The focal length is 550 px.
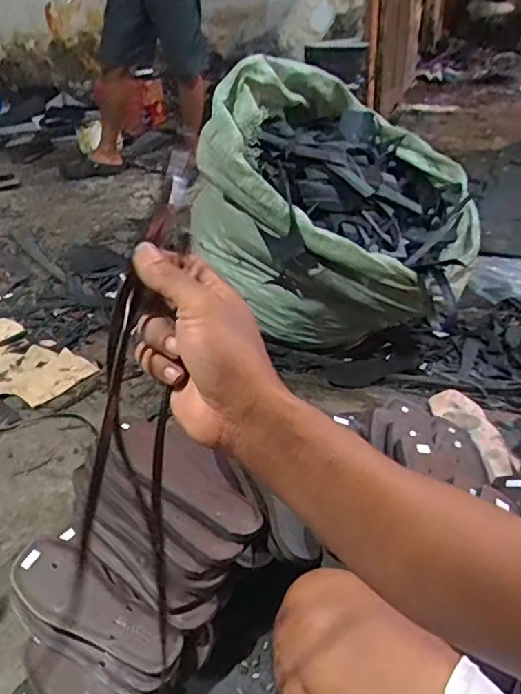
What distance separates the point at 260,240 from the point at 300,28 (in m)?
1.590

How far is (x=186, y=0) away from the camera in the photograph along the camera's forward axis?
172.3cm

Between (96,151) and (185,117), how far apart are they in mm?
397

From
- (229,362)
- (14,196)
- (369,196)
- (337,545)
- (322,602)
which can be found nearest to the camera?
(229,362)

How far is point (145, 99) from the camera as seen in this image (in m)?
2.543

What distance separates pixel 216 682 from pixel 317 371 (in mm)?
637

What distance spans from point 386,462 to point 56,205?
1.969 metres

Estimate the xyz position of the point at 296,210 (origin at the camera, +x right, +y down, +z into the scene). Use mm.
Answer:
(63, -237, 960)

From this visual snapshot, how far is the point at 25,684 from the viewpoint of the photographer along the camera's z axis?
0.657 metres

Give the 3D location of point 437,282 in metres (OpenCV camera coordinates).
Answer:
(0.321, -0.116, 1.005)

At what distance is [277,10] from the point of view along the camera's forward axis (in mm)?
2277

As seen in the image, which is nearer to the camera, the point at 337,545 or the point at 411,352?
the point at 337,545

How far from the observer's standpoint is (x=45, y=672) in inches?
25.86

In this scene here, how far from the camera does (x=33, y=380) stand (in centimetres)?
114.7

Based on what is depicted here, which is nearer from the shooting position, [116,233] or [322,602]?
[322,602]

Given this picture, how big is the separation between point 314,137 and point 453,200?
0.307 m

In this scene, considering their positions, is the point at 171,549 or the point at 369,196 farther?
the point at 369,196

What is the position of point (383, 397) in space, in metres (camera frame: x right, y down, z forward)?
(0.247, 0.103, 1.104)

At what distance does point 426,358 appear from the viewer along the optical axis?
4.123 feet

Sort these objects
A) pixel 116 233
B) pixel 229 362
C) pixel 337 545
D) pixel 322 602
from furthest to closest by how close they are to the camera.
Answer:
pixel 116 233 → pixel 322 602 → pixel 337 545 → pixel 229 362

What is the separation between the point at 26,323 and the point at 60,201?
88.7 centimetres

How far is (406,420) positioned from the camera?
85.5 centimetres

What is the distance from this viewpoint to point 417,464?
782mm
